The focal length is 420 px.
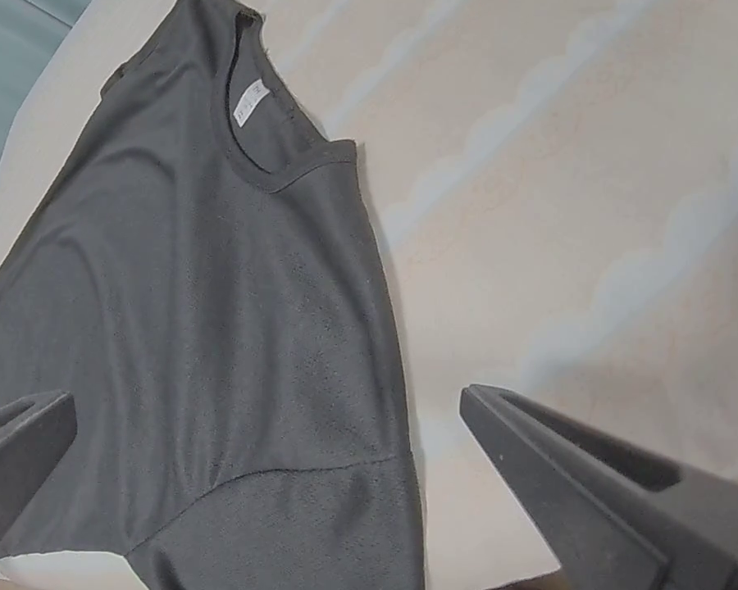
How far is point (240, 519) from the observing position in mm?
176

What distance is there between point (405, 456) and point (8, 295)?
57.7 centimetres

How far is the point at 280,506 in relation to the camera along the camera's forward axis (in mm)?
169

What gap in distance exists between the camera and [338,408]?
0.547 ft

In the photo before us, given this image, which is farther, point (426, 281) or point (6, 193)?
point (6, 193)

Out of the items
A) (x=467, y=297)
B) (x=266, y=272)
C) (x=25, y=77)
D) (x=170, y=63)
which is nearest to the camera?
(x=467, y=297)

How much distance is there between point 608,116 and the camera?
0.137 m

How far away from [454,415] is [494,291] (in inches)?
1.73

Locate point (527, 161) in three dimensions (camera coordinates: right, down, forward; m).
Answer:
(0.060, -0.046, 0.152)

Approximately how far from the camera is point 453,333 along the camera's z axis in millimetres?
156

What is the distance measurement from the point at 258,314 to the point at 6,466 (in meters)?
0.146

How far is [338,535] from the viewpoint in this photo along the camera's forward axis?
0.157 metres

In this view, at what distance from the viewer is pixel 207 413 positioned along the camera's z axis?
0.202m

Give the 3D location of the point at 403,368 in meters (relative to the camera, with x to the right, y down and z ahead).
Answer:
(0.013, 0.027, 0.163)

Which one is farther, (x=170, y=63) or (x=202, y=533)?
(x=170, y=63)

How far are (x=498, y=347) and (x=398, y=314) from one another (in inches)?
1.57

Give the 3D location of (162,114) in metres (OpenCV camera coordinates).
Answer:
(-0.173, -0.151, 0.309)

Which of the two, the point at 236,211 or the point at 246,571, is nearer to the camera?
the point at 246,571

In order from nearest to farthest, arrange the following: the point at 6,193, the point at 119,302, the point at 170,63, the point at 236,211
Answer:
the point at 236,211 < the point at 119,302 < the point at 170,63 < the point at 6,193

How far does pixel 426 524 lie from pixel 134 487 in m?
0.170

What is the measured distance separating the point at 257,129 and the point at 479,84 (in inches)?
5.47

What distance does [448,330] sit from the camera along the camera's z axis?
0.516ft

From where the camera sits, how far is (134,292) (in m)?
0.269
